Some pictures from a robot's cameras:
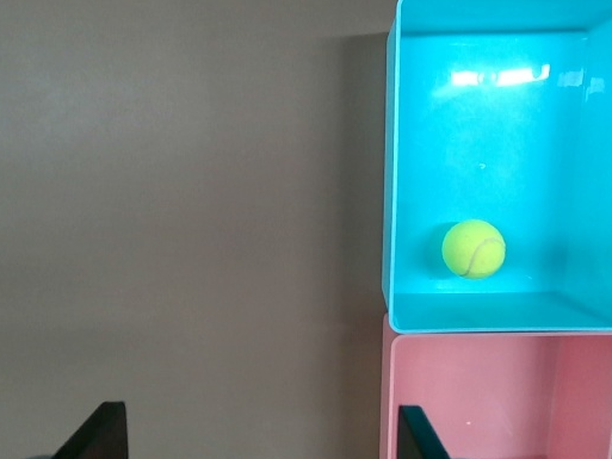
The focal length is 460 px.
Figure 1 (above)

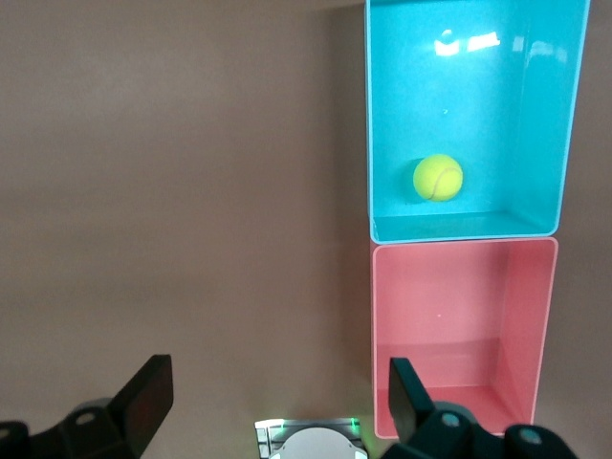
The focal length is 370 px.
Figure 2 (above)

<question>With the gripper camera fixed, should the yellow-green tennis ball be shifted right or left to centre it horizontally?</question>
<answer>left</answer>
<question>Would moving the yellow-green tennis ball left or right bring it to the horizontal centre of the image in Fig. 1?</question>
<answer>left</answer>
